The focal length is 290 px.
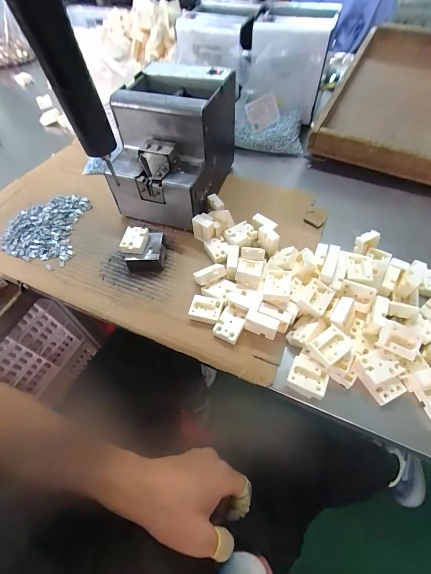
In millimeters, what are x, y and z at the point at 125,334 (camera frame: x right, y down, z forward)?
(-258, 137, 817)

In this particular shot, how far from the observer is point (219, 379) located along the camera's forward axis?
3.327ft

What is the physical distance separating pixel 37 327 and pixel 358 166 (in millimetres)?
735

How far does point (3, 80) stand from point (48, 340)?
778 mm

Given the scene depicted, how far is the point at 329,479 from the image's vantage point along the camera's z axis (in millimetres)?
830

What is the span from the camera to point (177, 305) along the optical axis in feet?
1.148

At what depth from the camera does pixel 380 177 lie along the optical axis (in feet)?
1.501

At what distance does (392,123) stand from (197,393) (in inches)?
32.99

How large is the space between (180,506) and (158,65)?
53.3 centimetres

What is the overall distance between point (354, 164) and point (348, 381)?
1.173ft

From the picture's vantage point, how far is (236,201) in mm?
519

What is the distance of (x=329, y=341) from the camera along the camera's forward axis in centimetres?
28.7

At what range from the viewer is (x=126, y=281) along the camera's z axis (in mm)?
376

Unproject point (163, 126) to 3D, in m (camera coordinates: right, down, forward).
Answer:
(-0.064, -0.199, 0.353)

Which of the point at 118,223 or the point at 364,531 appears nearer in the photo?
the point at 118,223

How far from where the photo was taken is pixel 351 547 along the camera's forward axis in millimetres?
786

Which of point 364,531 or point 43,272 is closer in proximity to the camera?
point 43,272

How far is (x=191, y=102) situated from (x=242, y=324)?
0.263m

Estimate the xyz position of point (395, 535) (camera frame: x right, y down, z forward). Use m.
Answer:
(0.491, 0.678, 0.779)

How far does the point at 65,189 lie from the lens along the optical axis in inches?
19.33

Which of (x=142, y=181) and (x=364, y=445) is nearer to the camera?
(x=142, y=181)

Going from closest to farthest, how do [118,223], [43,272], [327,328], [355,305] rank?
[327,328] < [355,305] < [43,272] < [118,223]

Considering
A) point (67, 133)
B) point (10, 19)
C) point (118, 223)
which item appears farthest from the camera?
point (10, 19)
